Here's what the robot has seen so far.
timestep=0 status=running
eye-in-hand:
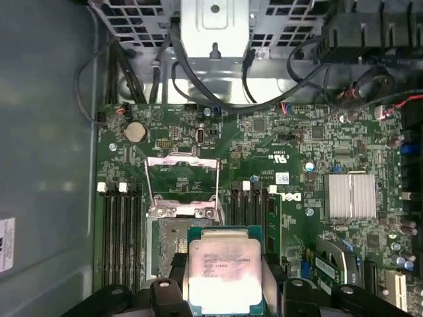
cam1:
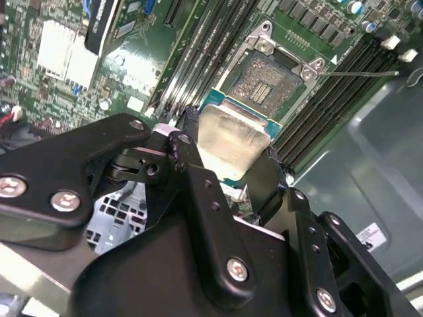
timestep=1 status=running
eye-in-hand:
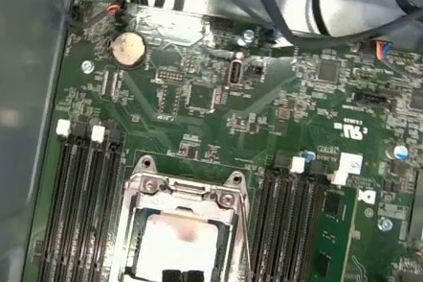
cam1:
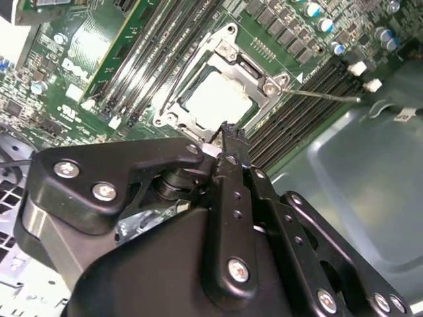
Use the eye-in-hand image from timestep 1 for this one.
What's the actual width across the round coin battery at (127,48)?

0.021 m

